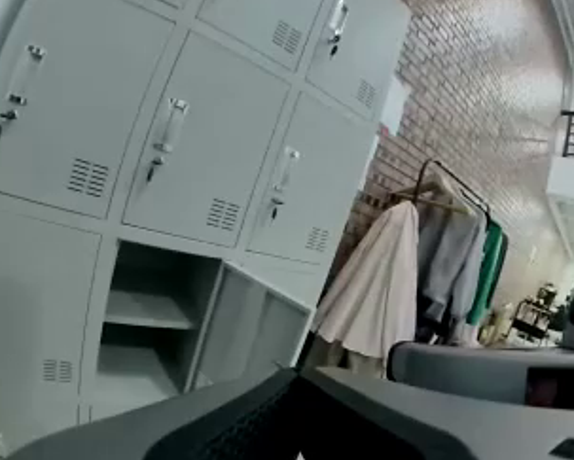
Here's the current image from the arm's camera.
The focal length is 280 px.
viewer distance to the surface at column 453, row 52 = 156.2 centimetres
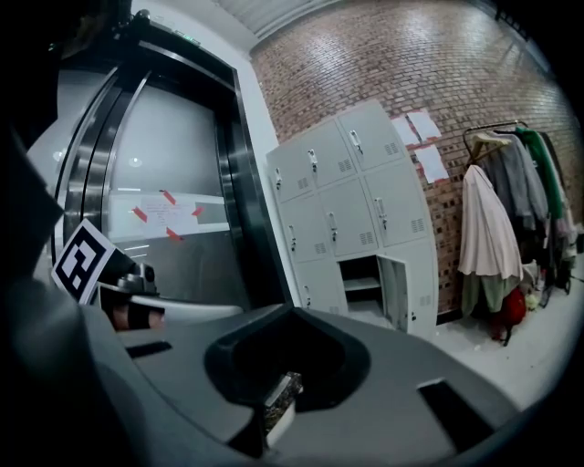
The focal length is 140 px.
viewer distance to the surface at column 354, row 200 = 72.8 centimetres
